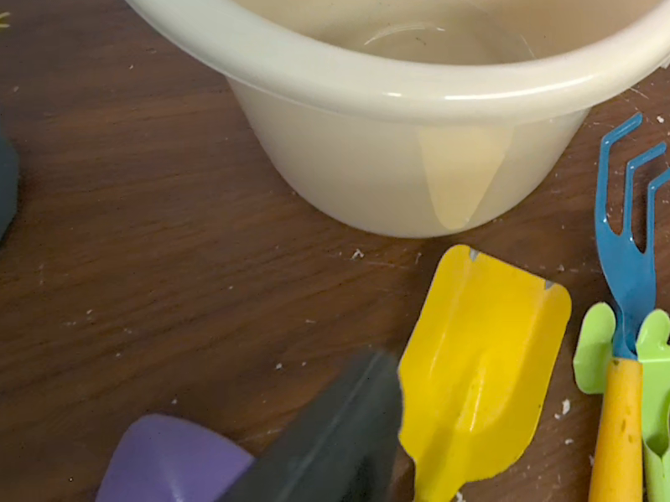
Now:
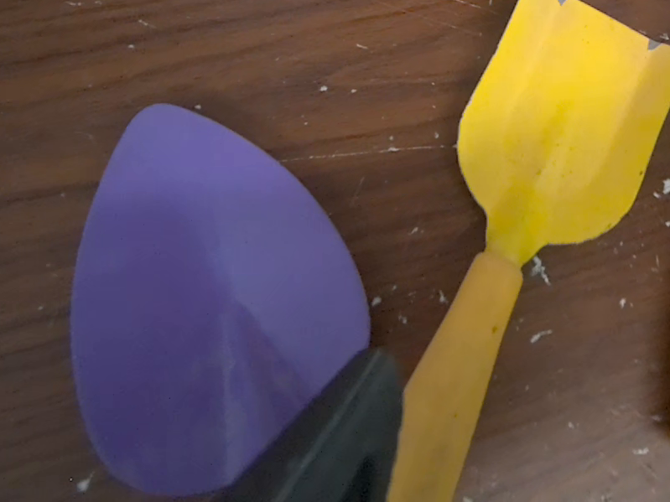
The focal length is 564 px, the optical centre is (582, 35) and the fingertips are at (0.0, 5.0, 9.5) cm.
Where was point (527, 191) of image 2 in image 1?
[449, 433]
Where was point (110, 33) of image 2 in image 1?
[100, 345]
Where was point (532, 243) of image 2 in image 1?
[453, 484]
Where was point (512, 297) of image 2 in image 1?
out of view
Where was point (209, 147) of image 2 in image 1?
[186, 449]
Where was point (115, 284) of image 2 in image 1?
out of view
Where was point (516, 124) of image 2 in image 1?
[439, 374]
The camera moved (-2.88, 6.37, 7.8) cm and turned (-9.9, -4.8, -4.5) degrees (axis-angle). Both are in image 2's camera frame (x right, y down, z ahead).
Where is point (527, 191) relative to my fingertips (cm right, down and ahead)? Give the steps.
In image 1: (449, 433)
Lens distortion: small, but non-square pixels can throw off triangulation
Depth ≈ 19.8 cm
Right of the camera ≈ -1.9 cm
Down from the camera ≈ 5.1 cm
From the fingertips = (right, down, depth) - fingertips = (-1.9, 5.1, 19.8) - (0.0, 5.0, 9.5) = (-1.9, 0.1, 10.3) cm
Between the fingers? no
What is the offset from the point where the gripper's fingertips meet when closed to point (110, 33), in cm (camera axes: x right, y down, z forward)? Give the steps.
In image 1: (100, 345)
Lens distortion: small, but non-square pixels can throw off triangulation
Depth ≈ 19.3 cm
Right of the camera = (x - centre x) · depth / focal length = (110 - 582) · 19.3 / 564 = -16.2 cm
Down from the camera = (y - centre y) · depth / focal length = (33 - 35) · 19.3 / 564 = -0.1 cm
From the fingertips = (right, down, depth) - fingertips = (-16.2, -0.1, 19.3) - (0.0, 5.0, 9.5) = (-16.2, -5.1, 9.8) cm
Between the fingers? no
